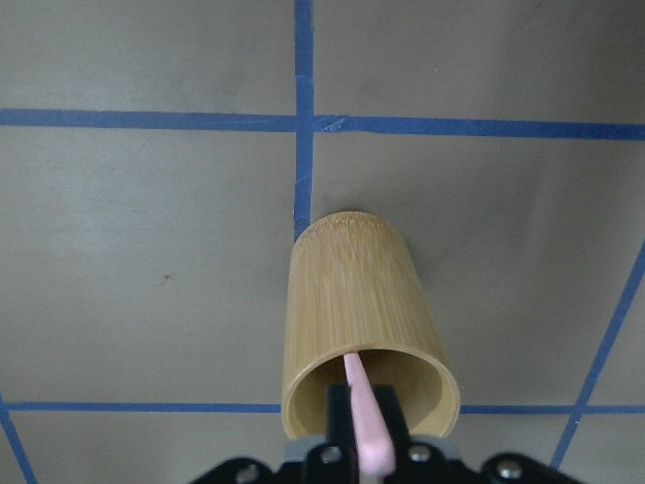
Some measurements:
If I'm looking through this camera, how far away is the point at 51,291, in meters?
Depth: 0.339 m.

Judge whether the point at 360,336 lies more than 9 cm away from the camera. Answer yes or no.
yes

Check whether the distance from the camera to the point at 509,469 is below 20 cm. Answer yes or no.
yes

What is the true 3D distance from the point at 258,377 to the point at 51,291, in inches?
6.5 in or so.

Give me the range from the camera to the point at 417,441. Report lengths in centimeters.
The point at 417,441 sits about 12.0 cm away.

